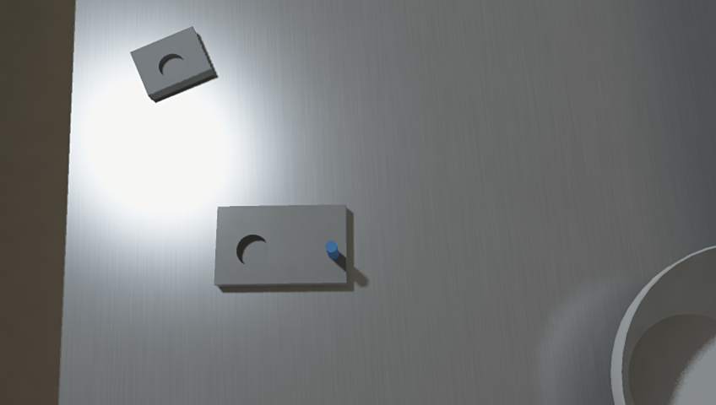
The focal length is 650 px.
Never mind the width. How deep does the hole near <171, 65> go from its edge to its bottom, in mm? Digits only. 6
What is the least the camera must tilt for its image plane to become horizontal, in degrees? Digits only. 14
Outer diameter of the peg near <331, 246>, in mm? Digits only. 9
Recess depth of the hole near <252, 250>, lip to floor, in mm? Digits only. 9
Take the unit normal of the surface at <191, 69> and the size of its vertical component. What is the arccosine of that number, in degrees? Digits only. 0
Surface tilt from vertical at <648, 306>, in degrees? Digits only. 30
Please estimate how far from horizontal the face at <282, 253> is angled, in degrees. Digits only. 0
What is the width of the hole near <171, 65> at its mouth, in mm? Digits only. 23
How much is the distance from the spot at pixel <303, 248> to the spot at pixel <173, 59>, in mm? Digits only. 214
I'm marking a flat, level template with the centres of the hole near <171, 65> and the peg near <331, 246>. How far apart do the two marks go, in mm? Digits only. 225
